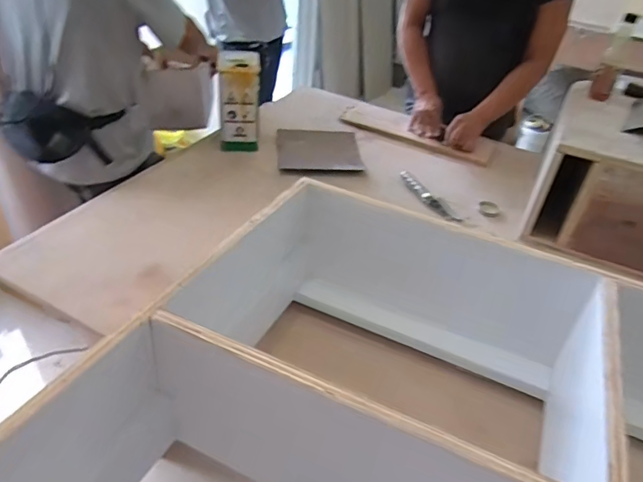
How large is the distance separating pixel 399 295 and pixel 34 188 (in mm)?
1069

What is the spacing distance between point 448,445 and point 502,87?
1.30 m

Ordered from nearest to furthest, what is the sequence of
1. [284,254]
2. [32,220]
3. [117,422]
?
[117,422] < [284,254] < [32,220]

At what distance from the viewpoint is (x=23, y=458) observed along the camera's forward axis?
0.42m

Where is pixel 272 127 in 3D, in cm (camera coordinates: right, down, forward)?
(-14.9, -34.9, 150.1)

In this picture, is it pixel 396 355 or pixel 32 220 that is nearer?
pixel 396 355

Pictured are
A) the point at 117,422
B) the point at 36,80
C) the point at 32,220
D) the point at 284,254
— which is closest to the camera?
the point at 117,422

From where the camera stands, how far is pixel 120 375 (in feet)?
1.68

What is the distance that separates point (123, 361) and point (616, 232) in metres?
1.00

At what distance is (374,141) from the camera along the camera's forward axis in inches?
58.57

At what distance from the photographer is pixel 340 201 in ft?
2.86

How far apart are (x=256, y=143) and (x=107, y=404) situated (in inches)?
38.67

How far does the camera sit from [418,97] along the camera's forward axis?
1562 millimetres

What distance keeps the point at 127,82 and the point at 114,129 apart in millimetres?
125

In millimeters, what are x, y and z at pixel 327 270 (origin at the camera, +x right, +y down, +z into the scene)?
(12, 56, 906)

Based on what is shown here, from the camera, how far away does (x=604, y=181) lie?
1.00 meters

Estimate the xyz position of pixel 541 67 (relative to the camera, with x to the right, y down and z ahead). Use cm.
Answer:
(66.9, -52.8, 148.6)

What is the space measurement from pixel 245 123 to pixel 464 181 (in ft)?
2.03

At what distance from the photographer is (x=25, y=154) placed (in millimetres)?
1239

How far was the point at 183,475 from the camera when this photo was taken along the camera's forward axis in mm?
1340

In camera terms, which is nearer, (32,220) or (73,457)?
(73,457)

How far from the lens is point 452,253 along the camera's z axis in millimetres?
843

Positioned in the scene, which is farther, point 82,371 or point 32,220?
point 32,220
